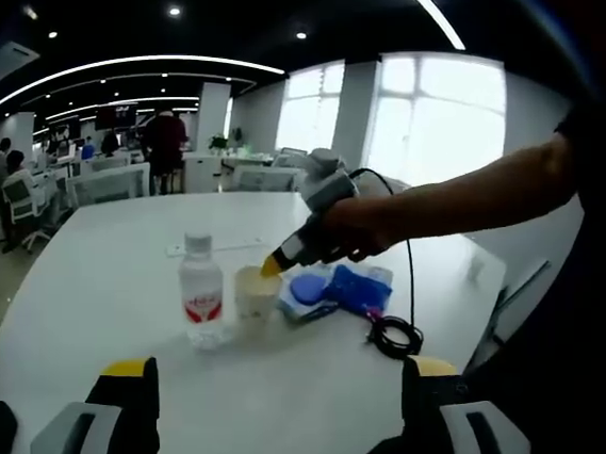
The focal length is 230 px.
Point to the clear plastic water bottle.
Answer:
[202, 296]

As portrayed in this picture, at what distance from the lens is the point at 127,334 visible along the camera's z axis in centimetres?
25.1

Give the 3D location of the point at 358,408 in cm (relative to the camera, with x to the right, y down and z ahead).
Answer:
(7.7, 23.5, 21.9)

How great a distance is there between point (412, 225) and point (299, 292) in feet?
0.828

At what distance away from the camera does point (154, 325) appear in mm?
285

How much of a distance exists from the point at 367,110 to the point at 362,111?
0.311 feet

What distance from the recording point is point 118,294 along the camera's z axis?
0.320 metres

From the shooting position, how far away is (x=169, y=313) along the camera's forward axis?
31.8 cm

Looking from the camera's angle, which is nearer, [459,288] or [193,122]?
[459,288]

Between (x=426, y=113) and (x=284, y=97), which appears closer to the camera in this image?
(x=426, y=113)

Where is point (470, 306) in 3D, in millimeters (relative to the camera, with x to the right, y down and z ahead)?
(450, 195, 451)

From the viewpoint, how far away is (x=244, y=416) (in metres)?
0.192

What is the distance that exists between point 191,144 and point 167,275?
5420 mm

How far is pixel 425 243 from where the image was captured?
791 millimetres

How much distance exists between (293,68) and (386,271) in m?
4.667

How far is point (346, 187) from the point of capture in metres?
0.275

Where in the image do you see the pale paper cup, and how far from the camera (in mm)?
(255, 296), 299 mm

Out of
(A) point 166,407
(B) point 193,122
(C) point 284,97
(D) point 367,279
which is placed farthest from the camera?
(B) point 193,122

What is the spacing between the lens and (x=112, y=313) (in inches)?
10.81

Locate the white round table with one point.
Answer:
(88,271)
